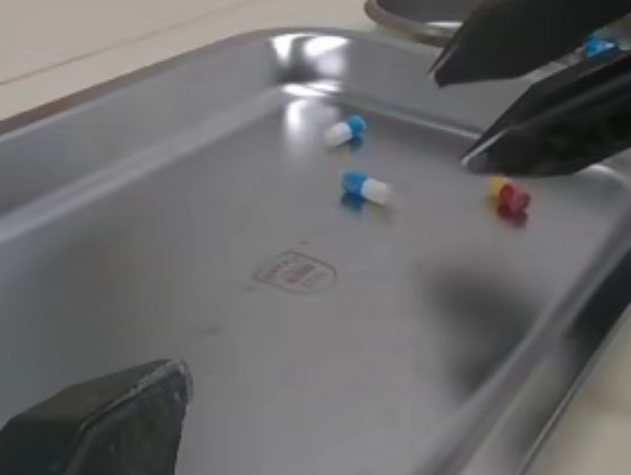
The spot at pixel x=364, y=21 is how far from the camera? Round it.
The spot at pixel x=364, y=21 sits about 51 cm away.

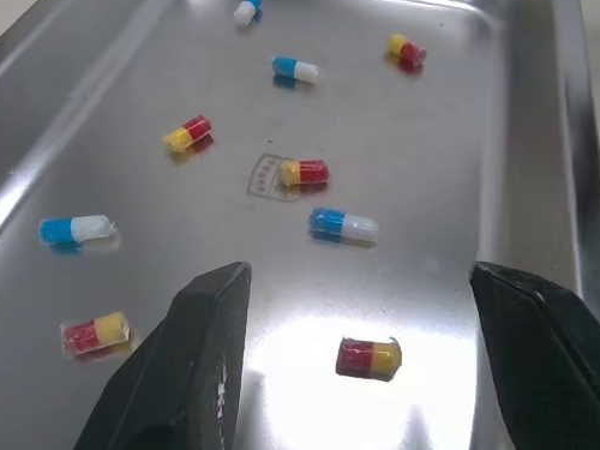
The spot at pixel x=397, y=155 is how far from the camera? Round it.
The spot at pixel x=397, y=155 sits about 17 cm away.

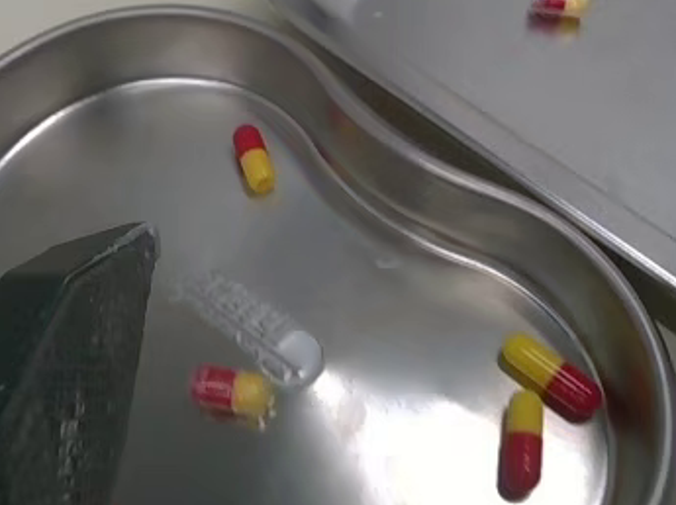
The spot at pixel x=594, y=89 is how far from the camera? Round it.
The spot at pixel x=594, y=89 sits about 22 cm away.

